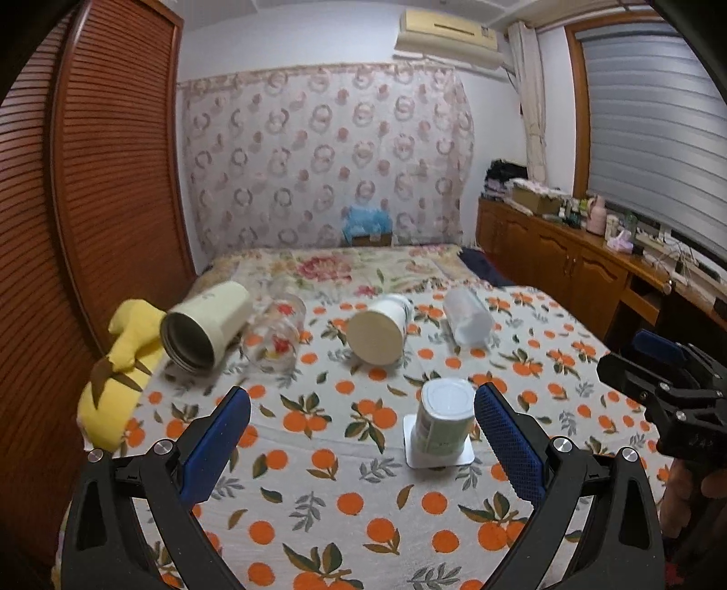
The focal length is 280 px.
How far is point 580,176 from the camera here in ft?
4.444

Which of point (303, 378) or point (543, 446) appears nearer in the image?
point (543, 446)

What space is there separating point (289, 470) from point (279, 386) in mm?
109

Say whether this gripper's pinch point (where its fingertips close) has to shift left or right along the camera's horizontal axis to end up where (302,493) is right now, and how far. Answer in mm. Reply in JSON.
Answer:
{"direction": "left", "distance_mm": 50}

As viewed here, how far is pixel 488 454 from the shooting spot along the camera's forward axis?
0.215 meters

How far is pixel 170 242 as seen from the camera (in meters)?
1.004

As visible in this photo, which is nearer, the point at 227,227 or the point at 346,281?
the point at 346,281

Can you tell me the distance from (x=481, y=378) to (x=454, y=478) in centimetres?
13.7

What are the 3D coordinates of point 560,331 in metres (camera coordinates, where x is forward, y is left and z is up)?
(0.376, -0.323, -0.038)

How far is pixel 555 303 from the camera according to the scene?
1.484 feet

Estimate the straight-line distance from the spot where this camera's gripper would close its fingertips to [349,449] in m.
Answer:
0.137

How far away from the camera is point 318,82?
1567mm

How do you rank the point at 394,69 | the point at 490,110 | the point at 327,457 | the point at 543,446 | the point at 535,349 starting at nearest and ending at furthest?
1. the point at 543,446
2. the point at 327,457
3. the point at 535,349
4. the point at 394,69
5. the point at 490,110

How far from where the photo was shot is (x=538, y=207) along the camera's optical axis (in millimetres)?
1471

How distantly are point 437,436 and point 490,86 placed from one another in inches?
105.37

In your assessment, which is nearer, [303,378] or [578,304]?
[303,378]

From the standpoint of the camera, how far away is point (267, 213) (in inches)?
79.61

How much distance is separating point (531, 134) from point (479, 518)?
2414 mm

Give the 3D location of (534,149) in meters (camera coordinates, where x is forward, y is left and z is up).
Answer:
(1.618, -1.332, 1.238)

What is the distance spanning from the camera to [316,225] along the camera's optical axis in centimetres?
213.3

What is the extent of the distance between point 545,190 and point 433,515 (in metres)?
2.033

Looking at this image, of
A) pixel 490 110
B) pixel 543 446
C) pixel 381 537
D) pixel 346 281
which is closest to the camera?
pixel 543 446

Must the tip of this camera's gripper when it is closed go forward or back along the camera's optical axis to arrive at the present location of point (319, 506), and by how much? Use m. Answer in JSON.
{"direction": "forward", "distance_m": 0.049}

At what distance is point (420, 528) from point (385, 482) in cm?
5.2

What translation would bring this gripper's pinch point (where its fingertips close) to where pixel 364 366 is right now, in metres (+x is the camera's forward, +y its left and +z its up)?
(0.201, -0.001, -0.034)

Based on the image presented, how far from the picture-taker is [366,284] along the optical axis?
1160mm

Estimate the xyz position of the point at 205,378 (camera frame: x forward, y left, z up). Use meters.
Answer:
(0.301, 0.197, -0.088)
